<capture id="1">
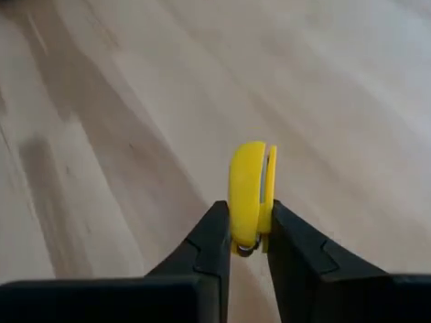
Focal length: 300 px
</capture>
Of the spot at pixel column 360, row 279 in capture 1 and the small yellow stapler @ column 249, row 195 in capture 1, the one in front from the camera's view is the spot at pixel column 360, row 279 in capture 1.
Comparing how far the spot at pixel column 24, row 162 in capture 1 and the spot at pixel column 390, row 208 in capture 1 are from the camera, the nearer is the spot at pixel column 390, row 208 in capture 1.
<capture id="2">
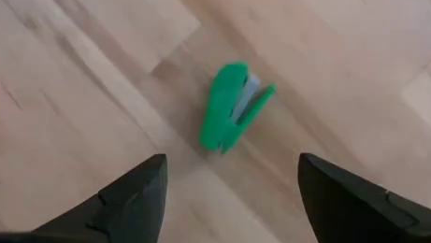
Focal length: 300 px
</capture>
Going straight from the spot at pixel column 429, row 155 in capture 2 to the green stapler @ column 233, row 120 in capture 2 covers 3.8 inches.
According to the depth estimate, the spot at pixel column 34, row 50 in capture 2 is 5.7 inches from the camera.
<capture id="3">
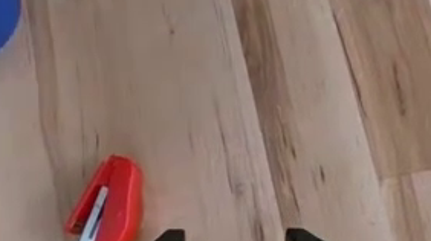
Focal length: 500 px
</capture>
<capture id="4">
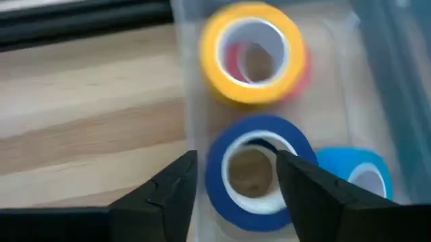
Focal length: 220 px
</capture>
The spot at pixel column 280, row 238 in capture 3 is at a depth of 8.3 inches.
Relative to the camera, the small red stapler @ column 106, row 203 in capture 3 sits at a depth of 7.9 inches.
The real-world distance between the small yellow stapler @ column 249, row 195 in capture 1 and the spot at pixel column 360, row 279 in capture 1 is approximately 2.3 inches.
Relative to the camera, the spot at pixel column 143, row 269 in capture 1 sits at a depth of 6.1 inches.
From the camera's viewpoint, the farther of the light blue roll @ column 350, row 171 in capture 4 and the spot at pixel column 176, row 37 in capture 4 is the spot at pixel column 176, row 37 in capture 4.
